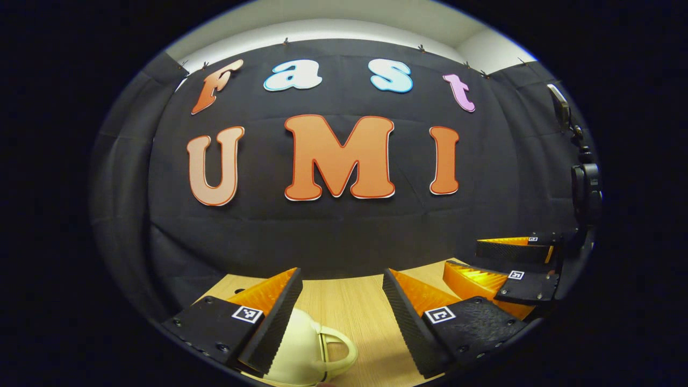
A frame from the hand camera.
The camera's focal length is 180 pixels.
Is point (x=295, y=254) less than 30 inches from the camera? yes
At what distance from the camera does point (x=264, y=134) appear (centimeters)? 49.2
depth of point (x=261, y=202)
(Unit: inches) 20.8
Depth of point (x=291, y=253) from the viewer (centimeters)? 57.9
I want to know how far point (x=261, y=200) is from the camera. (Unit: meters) 0.528
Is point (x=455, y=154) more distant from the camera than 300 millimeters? yes
